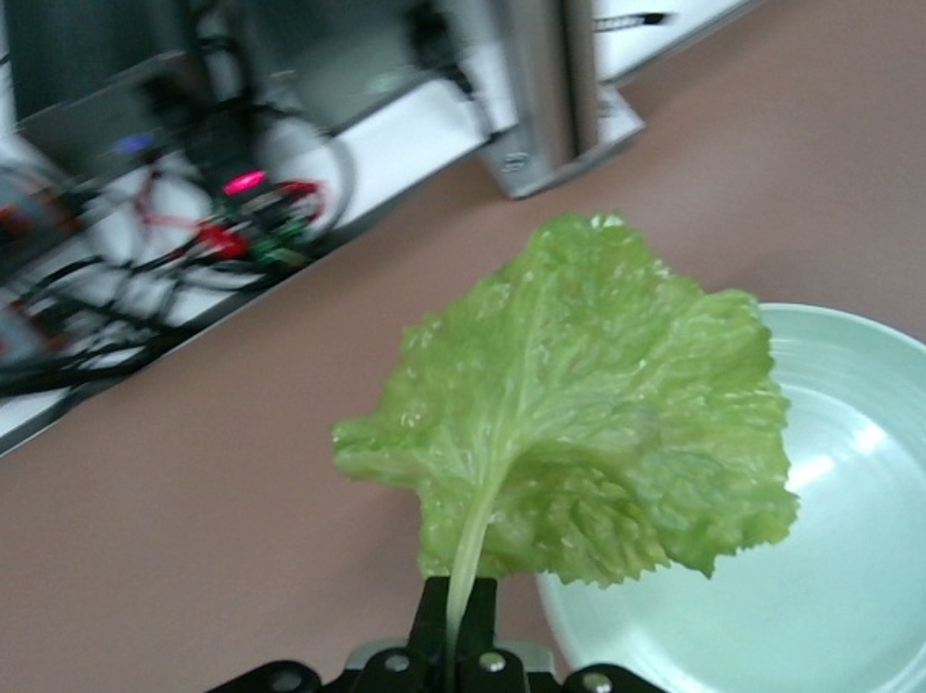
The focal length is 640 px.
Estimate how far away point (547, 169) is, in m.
0.35
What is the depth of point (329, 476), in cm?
32.4
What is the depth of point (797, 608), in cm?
25.3
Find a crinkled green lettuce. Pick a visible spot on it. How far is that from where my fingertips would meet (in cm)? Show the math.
Where the fingertips would meet: at (459, 638), depth ≈ 16.4 cm
Crinkled green lettuce: at (579, 420), depth ≈ 15.5 cm
Forward = object depth - fingertip depth = 15.5 - 16.4 = -0.9 cm
Right of the fingertips ≈ 3.0 cm
Down from the fingertips ≈ -5.7 cm
Total distance = sqrt(forward^2 + right^2 + down^2) = sqrt((-0.9)^2 + 3.0^2 + (-5.7)^2) = 6.5 cm
